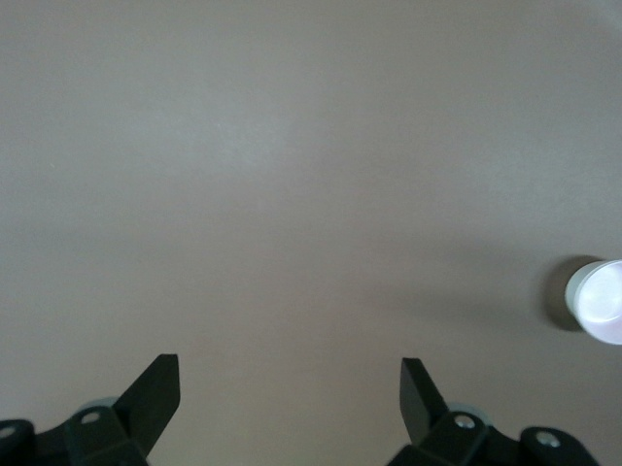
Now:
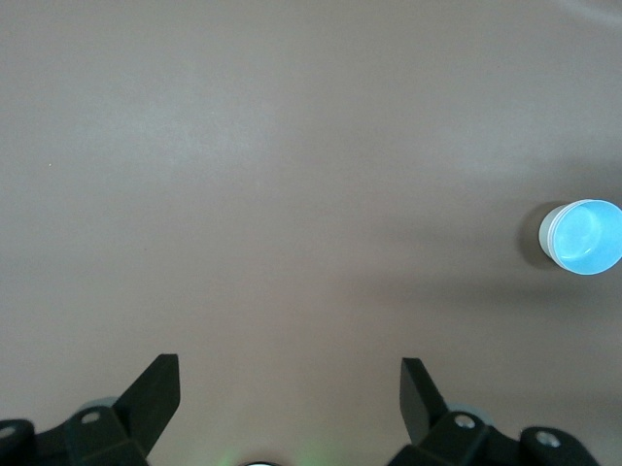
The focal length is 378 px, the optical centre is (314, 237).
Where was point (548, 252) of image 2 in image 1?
[572, 311]
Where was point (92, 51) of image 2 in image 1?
[104, 54]
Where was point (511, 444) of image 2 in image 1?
on the gripper
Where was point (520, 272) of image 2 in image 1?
[541, 328]
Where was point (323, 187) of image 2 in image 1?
[328, 214]
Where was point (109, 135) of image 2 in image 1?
[113, 140]
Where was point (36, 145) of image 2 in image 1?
[41, 144]
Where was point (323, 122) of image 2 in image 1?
[334, 144]
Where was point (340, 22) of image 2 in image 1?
[363, 38]
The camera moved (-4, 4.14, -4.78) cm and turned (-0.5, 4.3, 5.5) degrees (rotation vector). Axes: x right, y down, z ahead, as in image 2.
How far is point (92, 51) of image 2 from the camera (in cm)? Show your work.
Same point in image 1: (104, 54)
Lens distortion: small
Corrected for the turn = (104, 54) rotated by (0.5, -4.3, -5.5) degrees = (46, 64)
Shift in x = 46 − 92 = -46 px
Pixels from centre = 46 − 314 = -268 px
Depth = (focal length × move right − pixels from centre × move ahead) ÷ shift = (378 × (-4) − (-268) × (-4.78)) ÷ (-46) = (-1512 − 1281.04) ÷ (-46) = -2793.04 ÷ (-46) = 60.7 cm
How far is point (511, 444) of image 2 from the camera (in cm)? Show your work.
Same point in image 1: it moves with the camera, so can't triangulate
Estimated depth ≈ 10.4 cm
